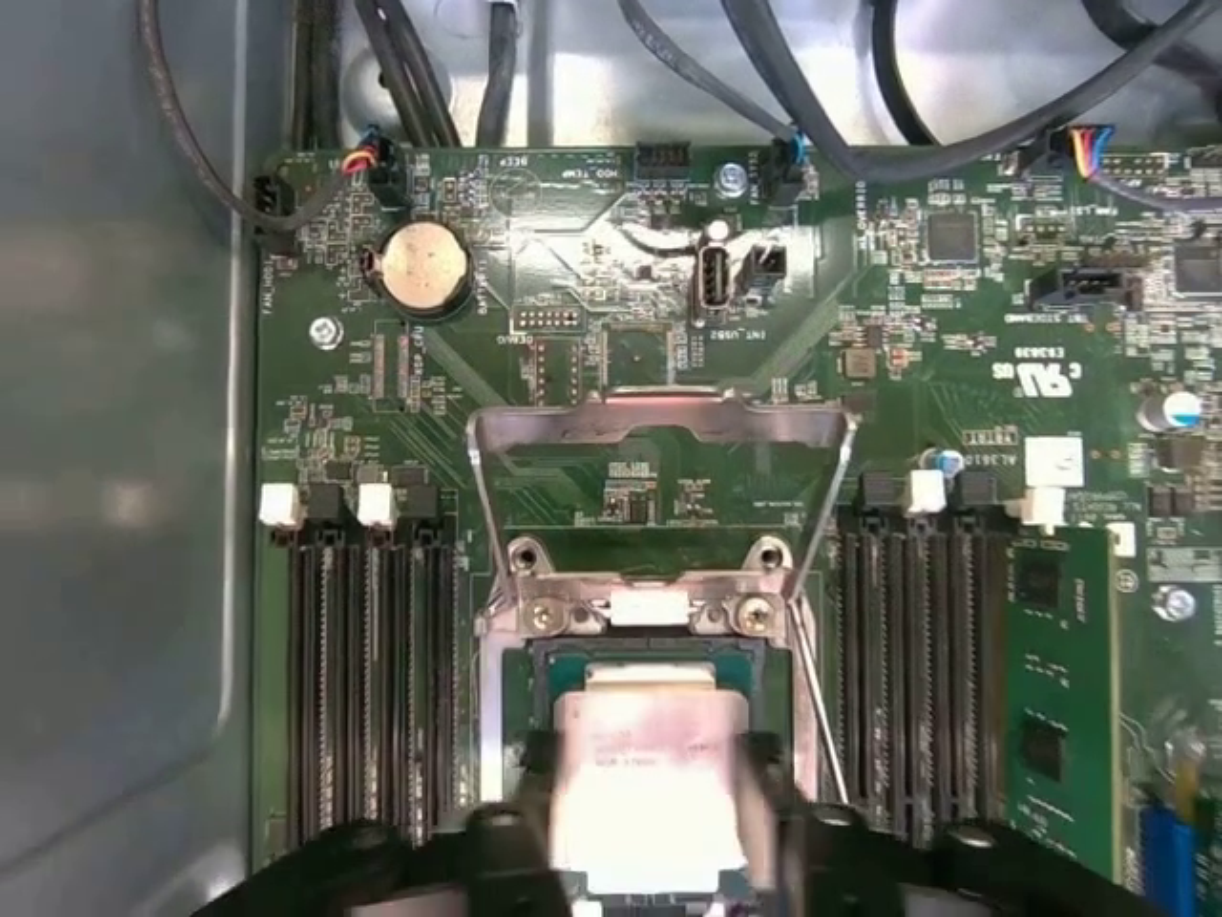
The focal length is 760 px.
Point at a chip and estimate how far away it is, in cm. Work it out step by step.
Pixel: (951, 239)
Edges: (927, 237), (976, 237)
Apparent span = 976 - 927 = 49 px
Actual span ≈ 1.2 cm
Depth = focal length × actual span / apparent span = 760 × 1.2 / 49 = 18.6 cm
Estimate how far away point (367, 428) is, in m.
0.175
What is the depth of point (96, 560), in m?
0.124
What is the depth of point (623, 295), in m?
0.176
